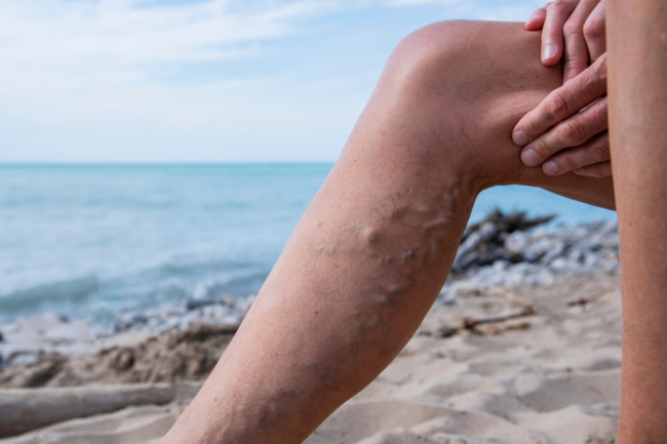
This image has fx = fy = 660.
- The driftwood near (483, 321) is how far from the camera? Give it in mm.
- 1717 millimeters
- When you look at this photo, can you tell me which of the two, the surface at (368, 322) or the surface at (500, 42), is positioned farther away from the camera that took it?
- The surface at (500, 42)
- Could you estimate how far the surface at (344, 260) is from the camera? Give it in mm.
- 641 millimeters
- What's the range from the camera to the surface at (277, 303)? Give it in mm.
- 649 millimeters
